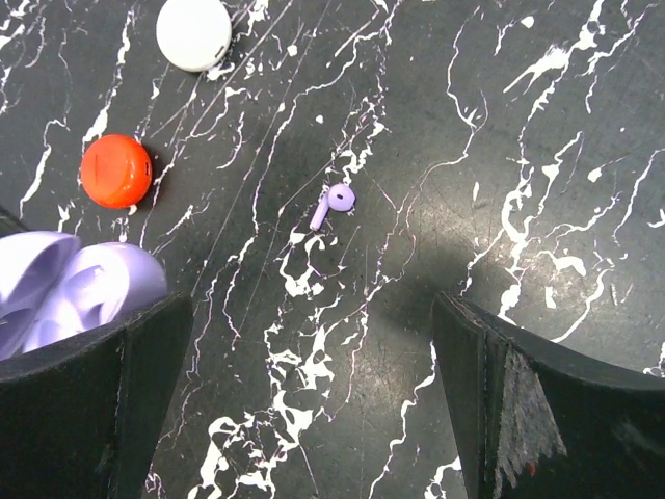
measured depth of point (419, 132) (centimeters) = 23.5
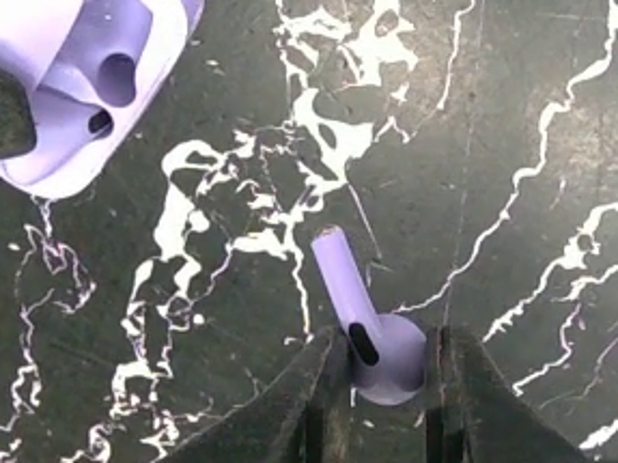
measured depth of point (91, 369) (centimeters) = 35.7
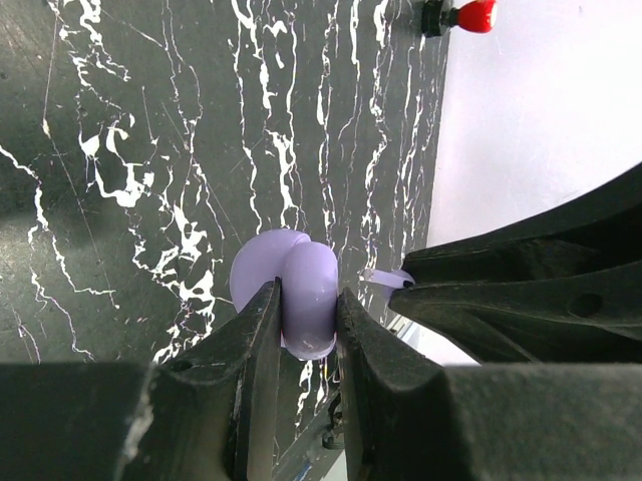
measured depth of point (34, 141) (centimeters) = 15.9
